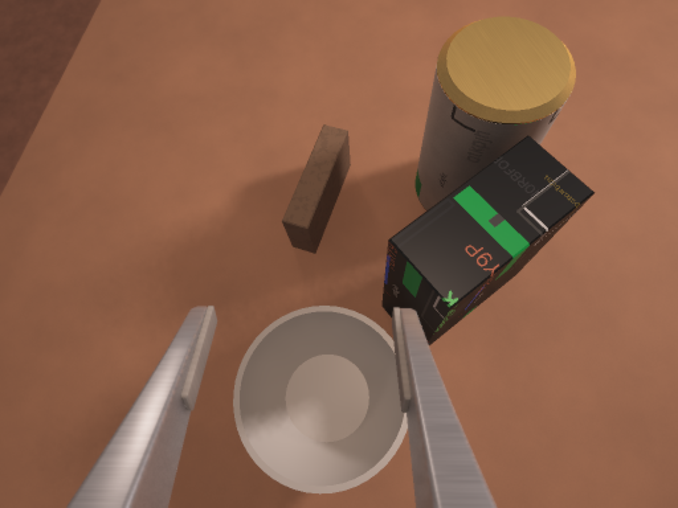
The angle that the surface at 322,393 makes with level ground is 0 deg.
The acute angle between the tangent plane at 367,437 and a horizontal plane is 57 deg.
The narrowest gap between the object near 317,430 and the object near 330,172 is 1.9 inches.
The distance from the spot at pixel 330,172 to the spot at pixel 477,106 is 4.3 inches.
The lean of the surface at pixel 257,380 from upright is 30 deg.
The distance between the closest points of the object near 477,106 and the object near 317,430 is 3.7 inches.
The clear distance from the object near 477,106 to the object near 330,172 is 2.0 inches.
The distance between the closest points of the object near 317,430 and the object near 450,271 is 0.6 inches.
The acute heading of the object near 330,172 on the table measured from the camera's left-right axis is 71 deg.
